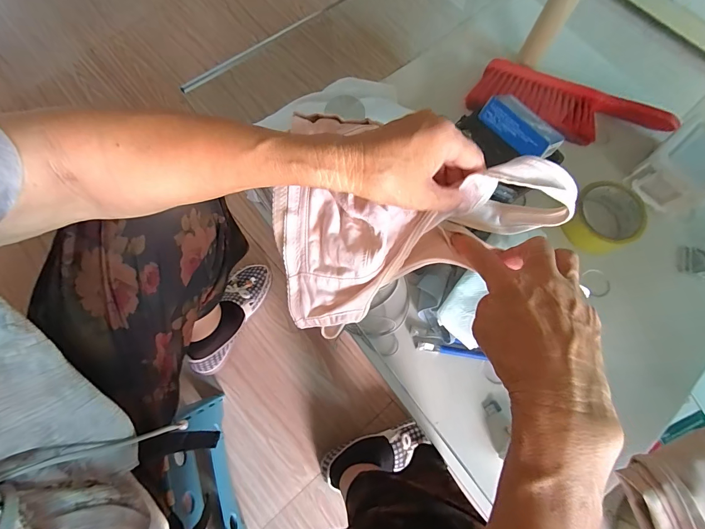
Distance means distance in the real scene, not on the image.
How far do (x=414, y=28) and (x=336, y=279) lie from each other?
37.65 inches

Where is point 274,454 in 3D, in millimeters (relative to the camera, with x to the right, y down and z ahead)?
(-152, 368, 678)

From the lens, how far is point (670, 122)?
0.551 meters

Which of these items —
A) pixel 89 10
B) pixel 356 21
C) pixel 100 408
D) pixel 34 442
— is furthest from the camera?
pixel 89 10

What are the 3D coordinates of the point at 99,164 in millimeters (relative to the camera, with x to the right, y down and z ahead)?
(-183, -72, 253)

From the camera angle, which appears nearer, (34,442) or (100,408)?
(34,442)

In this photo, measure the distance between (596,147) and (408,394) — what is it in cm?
51.3

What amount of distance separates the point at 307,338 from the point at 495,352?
550mm

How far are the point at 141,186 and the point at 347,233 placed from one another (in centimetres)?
16.7

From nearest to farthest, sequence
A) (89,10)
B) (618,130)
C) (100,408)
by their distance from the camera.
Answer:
1. (100,408)
2. (618,130)
3. (89,10)

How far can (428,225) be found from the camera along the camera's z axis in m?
0.315

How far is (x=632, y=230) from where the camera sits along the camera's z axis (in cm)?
50.4

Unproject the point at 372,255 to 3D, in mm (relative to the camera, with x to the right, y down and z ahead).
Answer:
(17, -7, 298)

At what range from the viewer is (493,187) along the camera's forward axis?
0.298m

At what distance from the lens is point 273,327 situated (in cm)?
75.1

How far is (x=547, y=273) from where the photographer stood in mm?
253

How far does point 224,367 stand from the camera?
28.14 inches

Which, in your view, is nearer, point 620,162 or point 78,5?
point 620,162

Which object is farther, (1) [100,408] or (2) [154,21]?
(2) [154,21]

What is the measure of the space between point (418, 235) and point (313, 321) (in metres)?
0.122

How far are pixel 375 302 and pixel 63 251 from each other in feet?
1.150

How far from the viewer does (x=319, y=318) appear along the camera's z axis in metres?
0.308

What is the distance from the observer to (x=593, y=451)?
190mm
